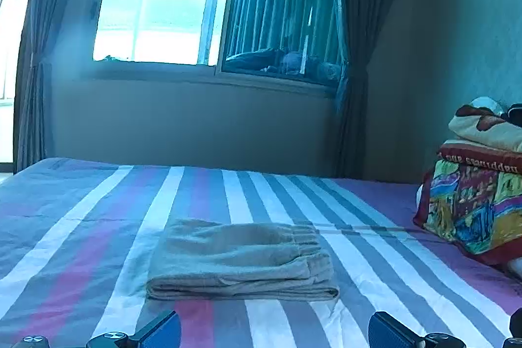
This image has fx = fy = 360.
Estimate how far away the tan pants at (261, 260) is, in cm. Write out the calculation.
True span ~ 29.3 cm
Edges: (150, 259), (330, 261)
Span in pixels = sqrt((330 - 150)**2 + (261 - 259)**2) = 180 px
Depth = focal length * true span / span in pixels = 360 * 29.3 / 180 = 58.6 cm
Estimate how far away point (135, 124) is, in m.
1.82
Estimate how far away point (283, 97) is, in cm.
203.2
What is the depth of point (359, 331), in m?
0.49
